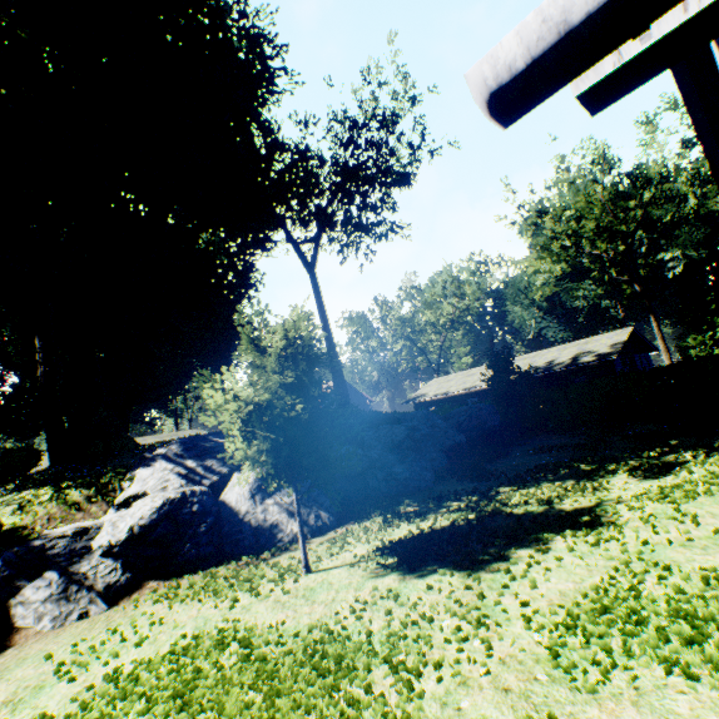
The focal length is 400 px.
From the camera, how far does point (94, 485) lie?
35.8ft

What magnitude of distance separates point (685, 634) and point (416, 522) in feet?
20.3

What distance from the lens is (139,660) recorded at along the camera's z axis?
5334 millimetres

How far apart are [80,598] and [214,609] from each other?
3045mm

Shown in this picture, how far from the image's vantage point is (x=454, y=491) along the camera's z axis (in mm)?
11344

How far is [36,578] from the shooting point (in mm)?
7717

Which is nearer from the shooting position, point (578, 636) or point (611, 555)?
point (578, 636)

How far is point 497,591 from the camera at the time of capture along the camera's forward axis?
5.00 metres

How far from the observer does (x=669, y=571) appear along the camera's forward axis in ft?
14.4

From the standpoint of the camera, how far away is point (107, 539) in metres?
8.74

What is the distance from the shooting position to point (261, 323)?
794 centimetres

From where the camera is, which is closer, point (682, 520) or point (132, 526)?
point (682, 520)

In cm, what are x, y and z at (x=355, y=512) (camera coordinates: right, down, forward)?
(-10, 432, 1124)

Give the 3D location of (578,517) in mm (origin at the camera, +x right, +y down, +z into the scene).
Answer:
(4009, 2904, 7169)

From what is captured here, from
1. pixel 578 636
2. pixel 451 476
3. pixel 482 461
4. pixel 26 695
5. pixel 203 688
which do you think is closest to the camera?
pixel 578 636

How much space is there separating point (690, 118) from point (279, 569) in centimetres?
1065

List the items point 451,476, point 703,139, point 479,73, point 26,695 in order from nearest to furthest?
1. point 479,73
2. point 26,695
3. point 703,139
4. point 451,476

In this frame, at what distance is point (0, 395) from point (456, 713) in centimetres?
4239

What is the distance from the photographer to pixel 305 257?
2262 cm

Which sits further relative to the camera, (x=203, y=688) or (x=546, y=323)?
(x=546, y=323)

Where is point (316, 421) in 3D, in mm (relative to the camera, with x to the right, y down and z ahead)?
(-728, 1078, 6941)

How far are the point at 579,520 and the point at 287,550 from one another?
6051mm

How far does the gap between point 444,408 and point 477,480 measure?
16654mm
